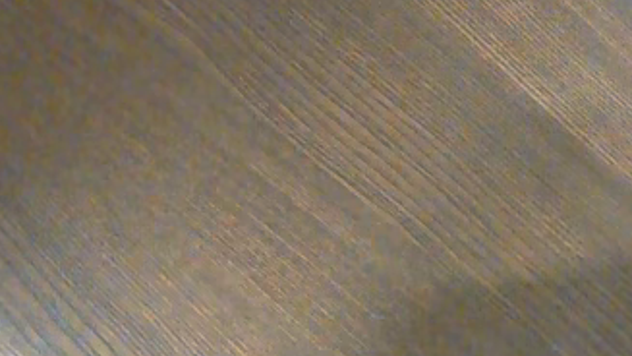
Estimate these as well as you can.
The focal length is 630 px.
Measured from the camera, the point at x=10, y=126 is 13.6 in away.
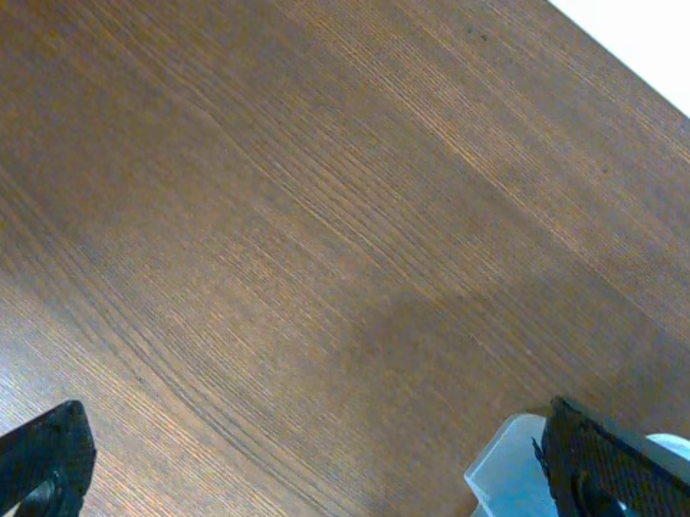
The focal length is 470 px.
Measured from the camera, the point at x=390, y=117 is 14.1 in away.
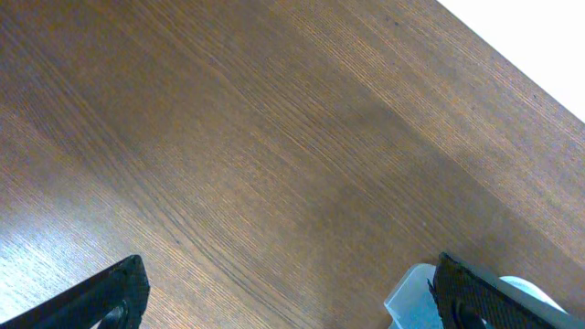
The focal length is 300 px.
Measured from the camera, the point at x=359, y=79 is 13.9 in away.
